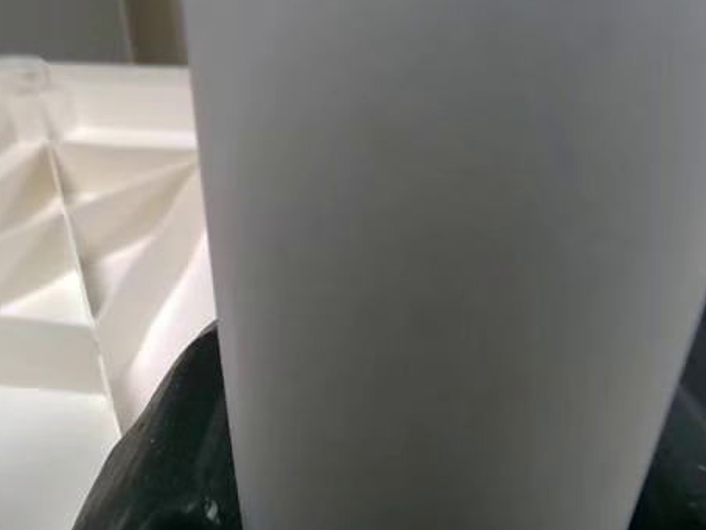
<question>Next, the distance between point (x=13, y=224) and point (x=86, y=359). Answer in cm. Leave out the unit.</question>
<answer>11.7</answer>
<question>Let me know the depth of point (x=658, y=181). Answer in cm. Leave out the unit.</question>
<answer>4.7</answer>
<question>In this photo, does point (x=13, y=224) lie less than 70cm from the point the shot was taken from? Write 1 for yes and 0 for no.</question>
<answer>1</answer>
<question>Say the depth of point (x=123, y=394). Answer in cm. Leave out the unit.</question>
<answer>19.9</answer>
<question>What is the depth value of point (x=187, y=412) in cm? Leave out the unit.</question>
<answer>6.2</answer>
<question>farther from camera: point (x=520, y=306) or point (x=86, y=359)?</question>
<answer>point (x=86, y=359)</answer>
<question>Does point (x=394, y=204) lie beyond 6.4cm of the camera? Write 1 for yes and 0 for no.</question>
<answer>0</answer>
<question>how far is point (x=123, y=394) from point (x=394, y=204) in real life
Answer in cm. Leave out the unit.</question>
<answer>17.6</answer>
